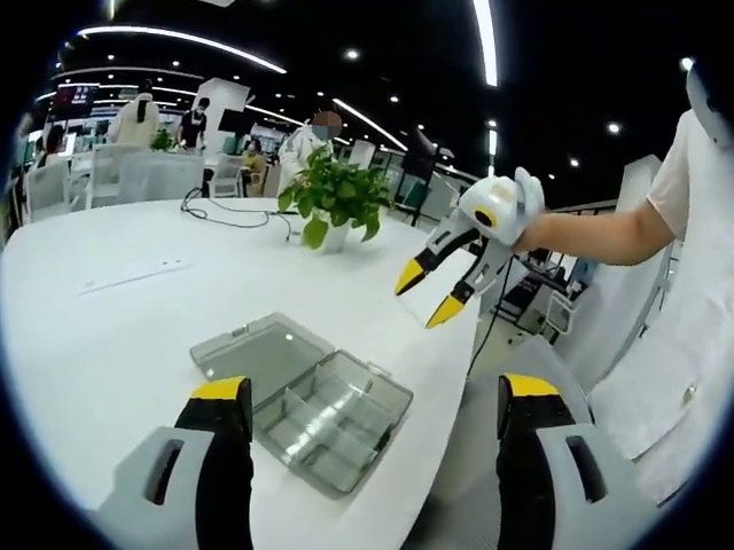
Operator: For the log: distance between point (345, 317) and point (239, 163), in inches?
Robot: 112.7 in or so.
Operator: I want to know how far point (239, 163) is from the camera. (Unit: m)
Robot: Roughly 2.387 m from the viewpoint.
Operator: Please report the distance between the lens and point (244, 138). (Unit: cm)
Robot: 295.6 cm from the camera.
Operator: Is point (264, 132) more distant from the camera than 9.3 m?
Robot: No.
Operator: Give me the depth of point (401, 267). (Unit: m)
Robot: About 0.860 m from the camera.
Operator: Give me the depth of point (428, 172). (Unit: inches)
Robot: The depth is 78.5 in.
